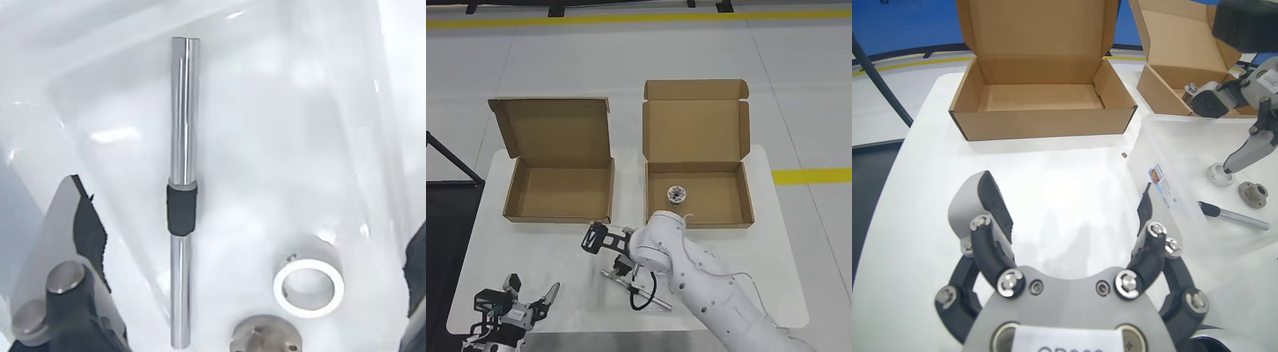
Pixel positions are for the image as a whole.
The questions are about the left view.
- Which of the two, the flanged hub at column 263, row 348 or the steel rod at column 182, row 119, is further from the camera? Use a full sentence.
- Between the flanged hub at column 263, row 348 and the steel rod at column 182, row 119, the one lying at greater depth is the flanged hub.
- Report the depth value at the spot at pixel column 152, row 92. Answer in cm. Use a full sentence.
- Measured from the camera, the spot at pixel column 152, row 92 is 22.8 centimeters away.
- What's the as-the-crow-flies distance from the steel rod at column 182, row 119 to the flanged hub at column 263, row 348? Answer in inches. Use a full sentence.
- The straight-line distance between the steel rod at column 182, row 119 and the flanged hub at column 263, row 348 is 6.9 inches.
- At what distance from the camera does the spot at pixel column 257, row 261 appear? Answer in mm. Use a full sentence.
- Looking through the camera, the spot at pixel column 257, row 261 is about 264 millimeters away.
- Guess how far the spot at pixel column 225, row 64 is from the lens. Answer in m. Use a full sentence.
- The depth of the spot at pixel column 225, row 64 is 0.210 meters.
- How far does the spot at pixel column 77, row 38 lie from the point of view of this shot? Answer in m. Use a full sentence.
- The camera is separated from the spot at pixel column 77, row 38 by 0.223 meters.
